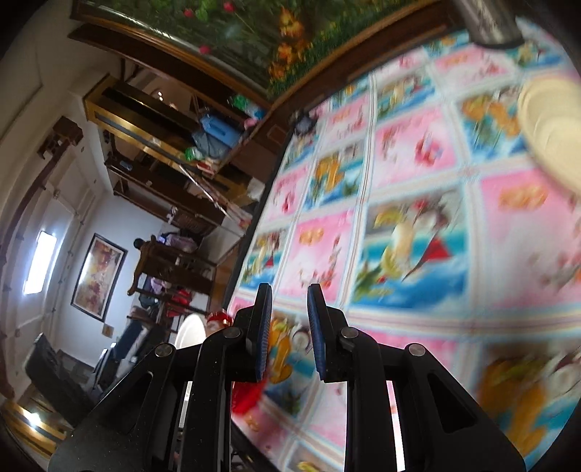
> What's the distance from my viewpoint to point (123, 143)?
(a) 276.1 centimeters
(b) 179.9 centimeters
a
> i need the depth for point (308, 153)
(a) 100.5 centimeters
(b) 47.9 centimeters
b
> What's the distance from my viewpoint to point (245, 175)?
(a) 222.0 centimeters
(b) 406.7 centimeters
a
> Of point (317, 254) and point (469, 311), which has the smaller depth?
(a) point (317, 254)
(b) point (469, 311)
b
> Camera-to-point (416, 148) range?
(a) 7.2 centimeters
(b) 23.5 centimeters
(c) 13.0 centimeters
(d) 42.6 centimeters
b
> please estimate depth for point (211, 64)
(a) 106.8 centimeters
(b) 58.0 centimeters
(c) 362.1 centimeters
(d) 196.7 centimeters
a
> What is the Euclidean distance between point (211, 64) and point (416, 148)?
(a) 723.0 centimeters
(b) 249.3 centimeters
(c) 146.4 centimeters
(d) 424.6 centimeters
c
